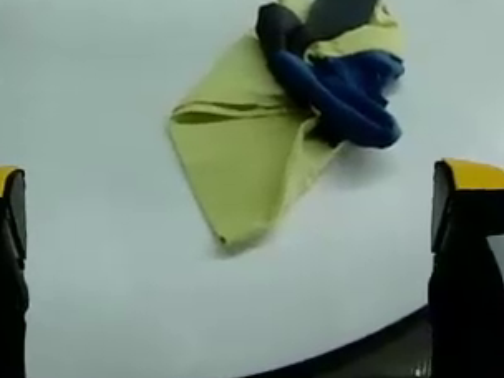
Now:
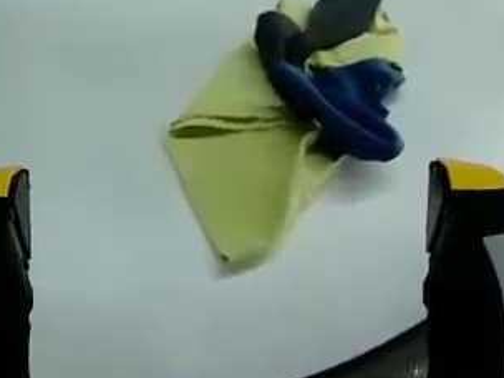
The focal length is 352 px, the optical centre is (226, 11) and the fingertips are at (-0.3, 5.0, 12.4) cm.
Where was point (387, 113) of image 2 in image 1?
[386, 103]
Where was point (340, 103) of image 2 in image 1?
[340, 92]
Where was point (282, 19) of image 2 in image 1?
[283, 11]
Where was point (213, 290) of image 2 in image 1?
[211, 272]
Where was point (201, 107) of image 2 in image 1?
[203, 94]
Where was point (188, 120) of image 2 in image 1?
[190, 106]
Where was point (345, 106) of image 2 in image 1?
[345, 95]
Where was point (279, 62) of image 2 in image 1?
[280, 51]
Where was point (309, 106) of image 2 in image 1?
[308, 95]
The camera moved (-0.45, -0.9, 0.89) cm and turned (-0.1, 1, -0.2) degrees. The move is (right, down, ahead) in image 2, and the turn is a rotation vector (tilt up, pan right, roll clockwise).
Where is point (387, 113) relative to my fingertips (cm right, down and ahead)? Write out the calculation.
Same point in image 1: (386, 103)
Lens distortion: too large to triangulate
Depth by eye ≈ 29.8 cm
Right of the camera ≈ 15.1 cm
Down from the camera ≈ 9.6 cm
Offset = (right, down, depth) - fingertips = (15.1, 9.6, 29.8) - (-0.3, 5.0, 12.4) = (15.4, 4.6, 17.4) cm
Is that point where the fingertips would close? no
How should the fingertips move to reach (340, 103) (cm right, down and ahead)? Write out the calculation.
Same point in image 1: (340, 92)
Lens distortion: too large to triangulate
Depth by eye ≈ 27.3 cm
Right of the camera ≈ 9.4 cm
Down from the camera ≈ 7.6 cm
Offset = (right, down, depth) - fingertips = (9.4, 7.6, 27.3) - (-0.3, 5.0, 12.4) = (9.7, 2.6, 14.9) cm
Is that point where the fingertips would close? no
